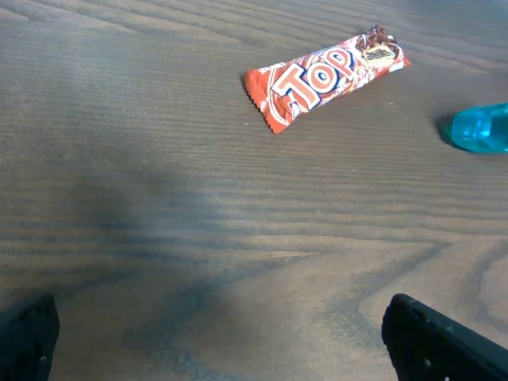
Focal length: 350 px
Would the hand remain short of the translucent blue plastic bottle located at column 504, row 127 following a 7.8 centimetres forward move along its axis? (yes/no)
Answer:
yes
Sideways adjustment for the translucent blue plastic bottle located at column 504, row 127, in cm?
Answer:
It comes to 22.5 centimetres to the right.
